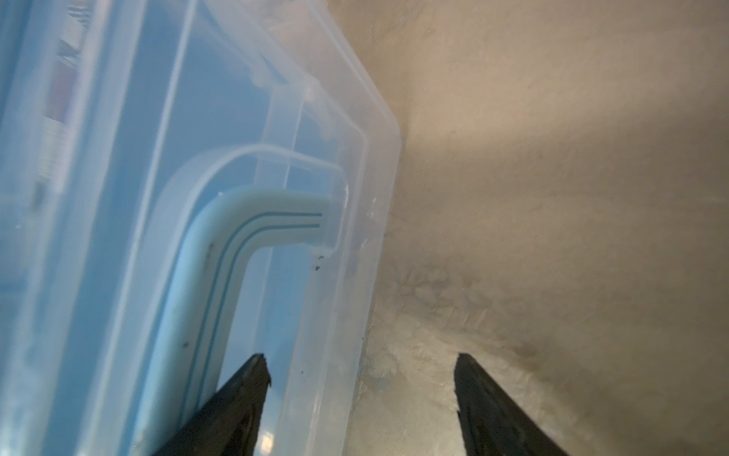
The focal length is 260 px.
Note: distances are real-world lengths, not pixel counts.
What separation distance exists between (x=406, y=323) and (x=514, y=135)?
0.345 feet

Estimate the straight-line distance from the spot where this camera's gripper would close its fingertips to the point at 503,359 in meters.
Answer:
0.06

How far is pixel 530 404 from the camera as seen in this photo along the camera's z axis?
10.2cm

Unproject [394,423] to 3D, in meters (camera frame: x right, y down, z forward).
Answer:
(0.019, 0.101, 0.139)

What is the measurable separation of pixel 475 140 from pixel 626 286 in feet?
0.27

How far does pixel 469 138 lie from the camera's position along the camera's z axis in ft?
0.45

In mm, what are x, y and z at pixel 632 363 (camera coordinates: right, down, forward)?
(91, 43, 85)

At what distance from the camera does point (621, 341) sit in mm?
88

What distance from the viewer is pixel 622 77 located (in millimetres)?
99

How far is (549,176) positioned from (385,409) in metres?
0.14

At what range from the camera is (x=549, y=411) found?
3.83 inches

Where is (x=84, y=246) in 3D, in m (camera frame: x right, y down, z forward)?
(-0.058, 0.004, 0.054)

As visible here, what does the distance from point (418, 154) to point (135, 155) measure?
134 millimetres

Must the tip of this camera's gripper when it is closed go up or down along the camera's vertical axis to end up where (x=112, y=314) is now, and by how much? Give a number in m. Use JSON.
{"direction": "up", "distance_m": 0.032}

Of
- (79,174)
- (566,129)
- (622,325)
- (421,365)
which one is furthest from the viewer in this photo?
(421,365)

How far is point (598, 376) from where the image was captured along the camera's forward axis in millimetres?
90

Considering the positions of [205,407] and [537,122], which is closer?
[205,407]

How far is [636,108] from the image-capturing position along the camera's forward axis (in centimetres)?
9.5

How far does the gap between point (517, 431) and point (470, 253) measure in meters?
0.07

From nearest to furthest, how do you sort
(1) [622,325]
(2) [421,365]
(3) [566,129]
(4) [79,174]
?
(4) [79,174]
(1) [622,325]
(3) [566,129]
(2) [421,365]

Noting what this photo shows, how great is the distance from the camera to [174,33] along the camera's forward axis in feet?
0.20

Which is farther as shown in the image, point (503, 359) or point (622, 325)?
point (503, 359)

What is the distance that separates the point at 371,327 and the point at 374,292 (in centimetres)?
2.0

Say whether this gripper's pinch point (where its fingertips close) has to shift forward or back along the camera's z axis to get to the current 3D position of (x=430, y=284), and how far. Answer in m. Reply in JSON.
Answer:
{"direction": "forward", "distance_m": 0.044}

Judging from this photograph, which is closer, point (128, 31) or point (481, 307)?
point (128, 31)

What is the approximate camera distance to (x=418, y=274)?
0.14m

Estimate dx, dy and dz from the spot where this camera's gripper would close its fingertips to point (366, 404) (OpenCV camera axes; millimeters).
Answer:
(5, 50, 59)
